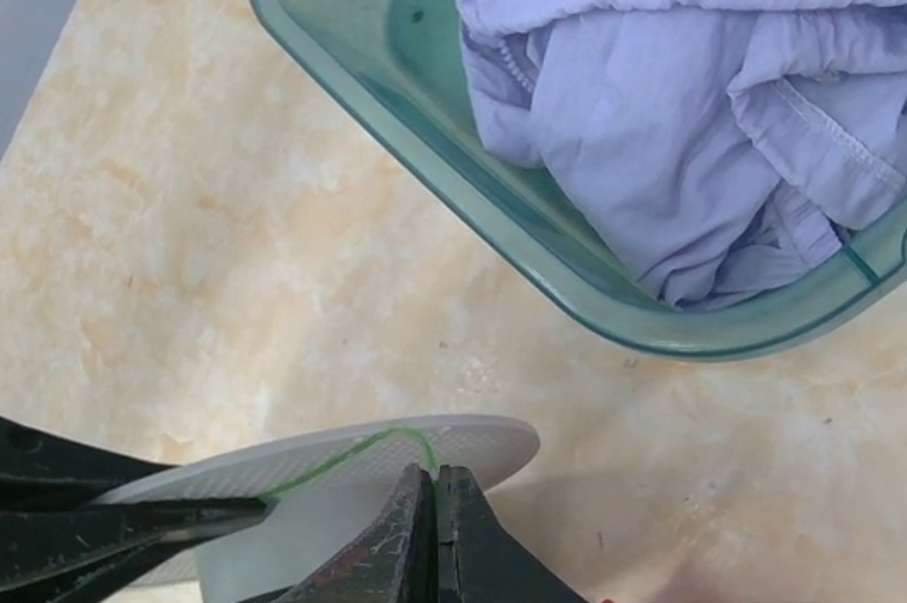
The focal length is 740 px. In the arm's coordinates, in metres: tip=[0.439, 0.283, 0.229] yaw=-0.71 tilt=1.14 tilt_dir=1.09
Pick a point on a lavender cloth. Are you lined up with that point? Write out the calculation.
Lavender cloth: pixel (733, 97)
Going straight down, the gripper lands at: (649, 511)
Offset right in the picture ≈ 0.054 m
Offset up in the picture ≈ 0.151 m
Picture right, in the arm's axes = (cos(yaw), sin(yaw)) = (cos(-0.71), sin(-0.71)) = (0.758, -0.652)
Picture up, in the arm's axes = (-sin(yaw), cos(yaw)) = (0.652, 0.758)
Move = offset right × picture right + offset up × picture up = 0.054 × (0.758, -0.652) + 0.151 × (0.652, 0.758) = (0.139, 0.079) m
New position = tip + move = (0.439, 0.283) + (0.139, 0.079) = (0.578, 0.362) m
Distance to move = √(0.139² + 0.079²) = 0.160 m
Lined up (within 0.02 m)? 0.160 ≥ 0.02, so no
